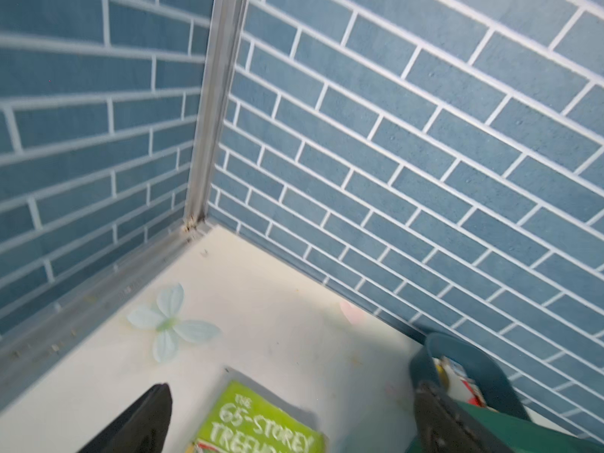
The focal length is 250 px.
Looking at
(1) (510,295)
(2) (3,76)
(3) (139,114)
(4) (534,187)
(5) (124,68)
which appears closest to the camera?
(2) (3,76)

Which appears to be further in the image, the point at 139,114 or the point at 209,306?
the point at 209,306

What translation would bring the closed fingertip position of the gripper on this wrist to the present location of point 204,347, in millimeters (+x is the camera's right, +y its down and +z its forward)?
(-130, 98, 238)

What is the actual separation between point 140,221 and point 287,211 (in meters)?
0.257

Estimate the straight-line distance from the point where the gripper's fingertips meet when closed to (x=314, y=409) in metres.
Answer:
0.294

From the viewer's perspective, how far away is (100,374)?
0.857 feet

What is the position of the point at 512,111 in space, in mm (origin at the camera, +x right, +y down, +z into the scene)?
(261, -132, 336)

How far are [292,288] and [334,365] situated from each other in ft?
0.489

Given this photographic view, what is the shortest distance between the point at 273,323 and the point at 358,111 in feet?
1.094

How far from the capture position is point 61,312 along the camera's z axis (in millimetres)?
302

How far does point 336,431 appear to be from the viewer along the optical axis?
318 millimetres

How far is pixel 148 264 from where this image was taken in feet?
1.337

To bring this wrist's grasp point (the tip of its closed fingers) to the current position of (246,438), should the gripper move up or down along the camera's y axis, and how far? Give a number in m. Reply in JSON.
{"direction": "down", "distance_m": 0.150}

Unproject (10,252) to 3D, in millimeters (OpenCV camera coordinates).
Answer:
(-299, 24, 245)

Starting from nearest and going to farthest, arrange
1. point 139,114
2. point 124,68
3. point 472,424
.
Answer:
point 472,424 < point 124,68 < point 139,114

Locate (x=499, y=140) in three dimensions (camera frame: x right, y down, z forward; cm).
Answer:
(26.0, -10.5, 35.5)

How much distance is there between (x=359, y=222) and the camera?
46.5cm

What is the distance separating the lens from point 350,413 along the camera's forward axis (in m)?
0.343

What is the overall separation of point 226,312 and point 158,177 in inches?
9.25

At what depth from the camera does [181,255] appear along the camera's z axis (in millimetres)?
436

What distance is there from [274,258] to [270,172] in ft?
0.545

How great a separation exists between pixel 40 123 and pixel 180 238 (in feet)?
0.879

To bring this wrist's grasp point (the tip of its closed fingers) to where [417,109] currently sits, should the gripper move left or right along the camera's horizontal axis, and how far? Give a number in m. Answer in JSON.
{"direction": "right", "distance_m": 0.161}

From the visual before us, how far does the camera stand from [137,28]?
27.6 centimetres

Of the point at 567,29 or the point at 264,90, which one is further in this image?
the point at 264,90

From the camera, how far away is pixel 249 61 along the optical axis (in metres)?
0.408

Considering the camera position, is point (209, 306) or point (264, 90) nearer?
point (209, 306)
